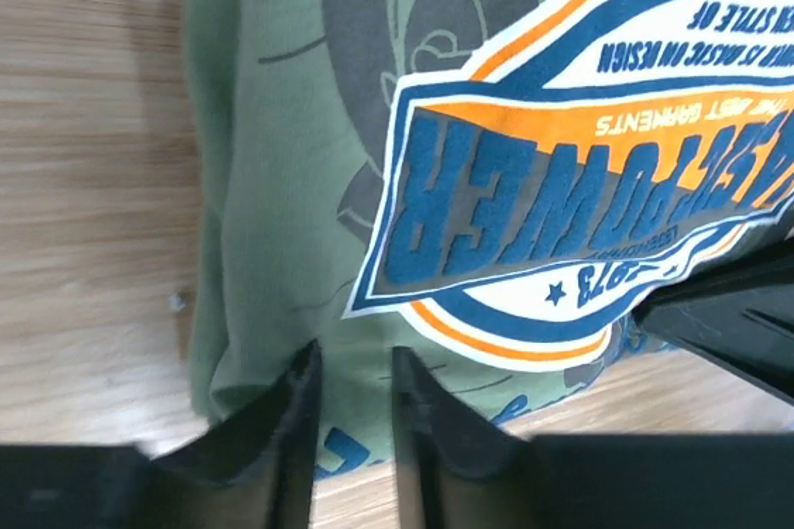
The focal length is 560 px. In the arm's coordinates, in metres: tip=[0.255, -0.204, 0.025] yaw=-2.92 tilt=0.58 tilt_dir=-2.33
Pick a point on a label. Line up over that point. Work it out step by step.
Label: pixel (612, 141)
Spot straight below the gripper: (358, 354)
Offset right in the image ~ 0.060 m
Offset up in the image ~ 0.055 m
Image right, in the arm's axes = (cos(yaw), sin(yaw)) = (cos(-2.92), sin(-2.92)) = (-0.976, -0.220)
Image up, in the arm's axes = (-sin(yaw), cos(yaw)) = (0.220, -0.976)
Move = offset right * image right + offset up * image up = 0.060 * (-0.976, -0.220) + 0.055 * (0.220, -0.976) = (-0.046, -0.067) m
Target = tip + move = (0.255, -0.204) + (-0.046, -0.067) = (0.209, -0.271) m
Length of the move = sqrt((-0.046)**2 + (-0.067)**2) = 0.081 m
Lined up to begin with (within 0.02 m)? 0.081 >= 0.02, so no
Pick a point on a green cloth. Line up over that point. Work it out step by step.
Green cloth: pixel (299, 54)
Spot straight below the gripper: (358, 354)
Offset right in the image ~ -0.016 m
Offset up in the image ~ 0.079 m
Image right, in the arm's axes = (cos(yaw), sin(yaw)) = (cos(-2.92), sin(-2.92)) = (-0.976, -0.220)
Image up, in the arm's axes = (-sin(yaw), cos(yaw)) = (0.220, -0.976)
Move = offset right * image right + offset up * image up = -0.016 * (-0.976, -0.220) + 0.079 * (0.220, -0.976) = (0.033, -0.074) m
Target = tip + move = (0.255, -0.204) + (0.033, -0.074) = (0.288, -0.278) m
Length of the move = sqrt(0.033**2 + (-0.074)**2) = 0.081 m
Lined up to begin with (within 0.02 m)? 0.081 >= 0.02, so no
